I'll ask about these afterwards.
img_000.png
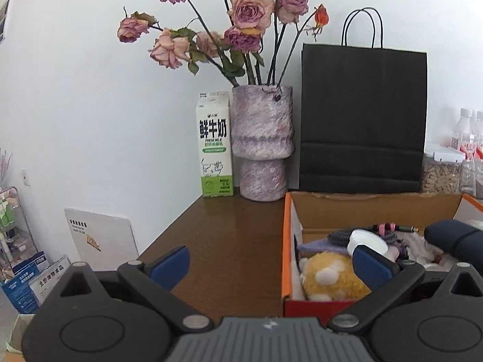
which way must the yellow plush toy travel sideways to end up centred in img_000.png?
Left.
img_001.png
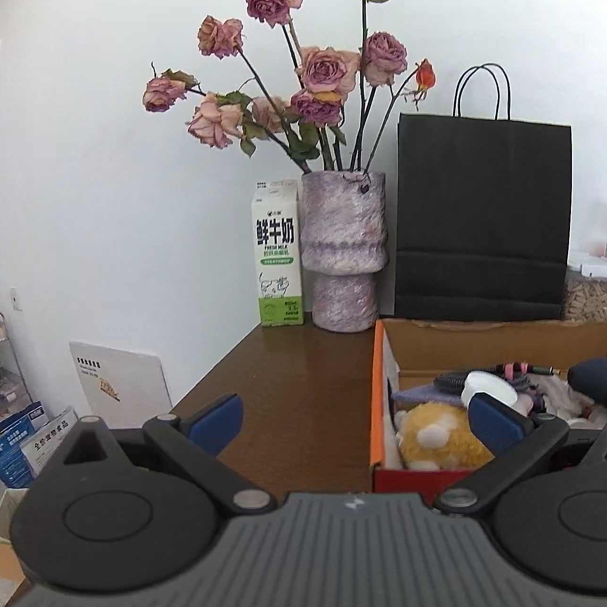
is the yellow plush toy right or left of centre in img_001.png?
Right.
